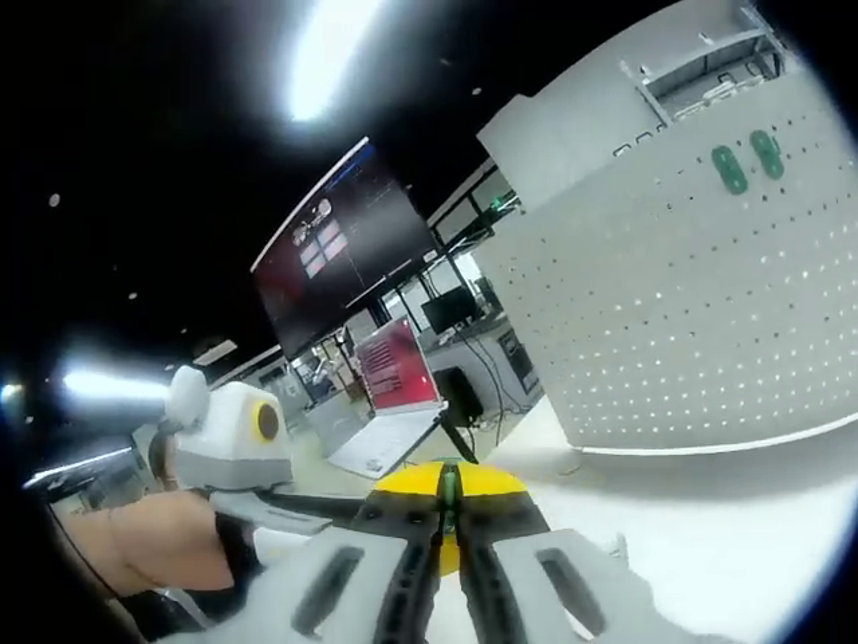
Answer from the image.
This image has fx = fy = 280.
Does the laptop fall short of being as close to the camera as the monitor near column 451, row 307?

No.

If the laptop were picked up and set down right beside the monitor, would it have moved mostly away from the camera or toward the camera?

Away from the camera.

